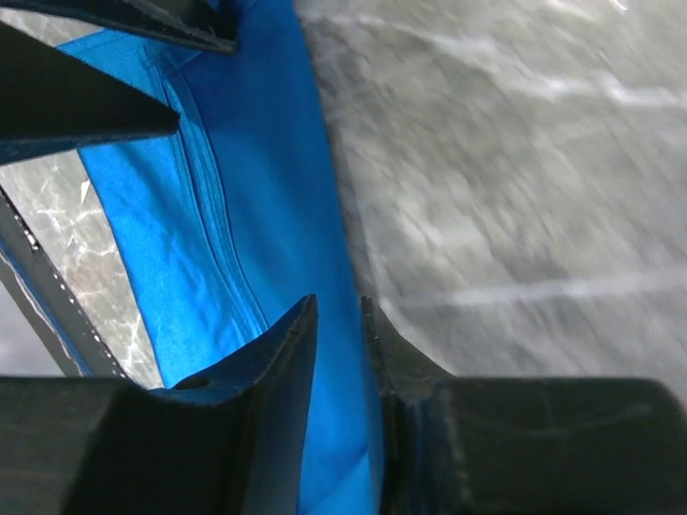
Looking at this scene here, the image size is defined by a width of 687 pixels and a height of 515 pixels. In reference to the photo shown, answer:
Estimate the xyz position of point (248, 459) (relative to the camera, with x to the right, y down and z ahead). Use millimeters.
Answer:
(-16, 32, 65)

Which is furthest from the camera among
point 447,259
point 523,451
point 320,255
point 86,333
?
point 86,333

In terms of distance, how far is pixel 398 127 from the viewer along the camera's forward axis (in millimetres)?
140

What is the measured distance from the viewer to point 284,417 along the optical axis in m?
0.10

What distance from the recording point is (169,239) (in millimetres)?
227

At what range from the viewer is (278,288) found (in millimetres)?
191

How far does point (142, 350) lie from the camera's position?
30.8 cm

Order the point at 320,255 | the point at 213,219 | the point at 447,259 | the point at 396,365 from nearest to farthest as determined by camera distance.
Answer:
1. the point at 396,365
2. the point at 447,259
3. the point at 320,255
4. the point at 213,219

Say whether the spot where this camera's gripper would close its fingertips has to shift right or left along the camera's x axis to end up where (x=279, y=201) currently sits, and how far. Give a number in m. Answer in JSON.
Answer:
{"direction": "left", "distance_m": 0.024}

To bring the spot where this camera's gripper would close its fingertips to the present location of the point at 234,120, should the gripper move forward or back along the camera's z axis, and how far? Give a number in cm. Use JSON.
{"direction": "forward", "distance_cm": 2.2}

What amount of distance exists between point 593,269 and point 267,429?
10.1cm

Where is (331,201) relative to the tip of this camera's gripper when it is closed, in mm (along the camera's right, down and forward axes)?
(-3, -39, 12)

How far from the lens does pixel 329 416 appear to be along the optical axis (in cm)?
19.4

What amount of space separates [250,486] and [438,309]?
0.336 ft

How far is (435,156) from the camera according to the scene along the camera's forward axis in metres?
0.14

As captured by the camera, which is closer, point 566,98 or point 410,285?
point 566,98

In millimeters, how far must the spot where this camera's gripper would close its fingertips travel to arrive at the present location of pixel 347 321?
28

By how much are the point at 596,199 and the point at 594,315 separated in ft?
0.12

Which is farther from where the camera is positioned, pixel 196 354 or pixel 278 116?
pixel 196 354

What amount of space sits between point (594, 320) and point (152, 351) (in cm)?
28.1

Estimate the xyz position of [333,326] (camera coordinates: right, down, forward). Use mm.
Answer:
(-8, 30, 180)

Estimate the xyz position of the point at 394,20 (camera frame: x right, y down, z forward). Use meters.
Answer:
(0.013, -0.072, 0.129)

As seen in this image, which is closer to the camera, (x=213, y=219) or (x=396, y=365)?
(x=396, y=365)

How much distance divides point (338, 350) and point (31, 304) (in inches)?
14.49

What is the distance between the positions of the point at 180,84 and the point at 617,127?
0.542 ft

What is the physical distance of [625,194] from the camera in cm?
11.2

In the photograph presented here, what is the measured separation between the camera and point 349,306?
0.566 feet
